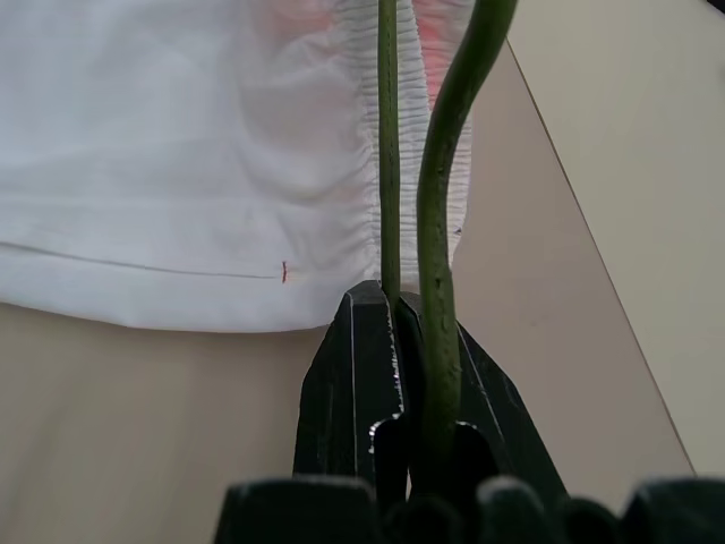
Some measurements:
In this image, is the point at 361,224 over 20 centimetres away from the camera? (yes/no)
no
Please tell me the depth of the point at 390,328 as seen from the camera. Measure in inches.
Depth: 2.7 inches.
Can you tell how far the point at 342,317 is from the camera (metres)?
The depth is 0.073 metres.
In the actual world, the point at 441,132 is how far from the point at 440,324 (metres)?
Roughly 0.026 metres.
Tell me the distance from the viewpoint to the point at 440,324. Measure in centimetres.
6.3 centimetres.
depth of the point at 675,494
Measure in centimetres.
About 4.5 centimetres.
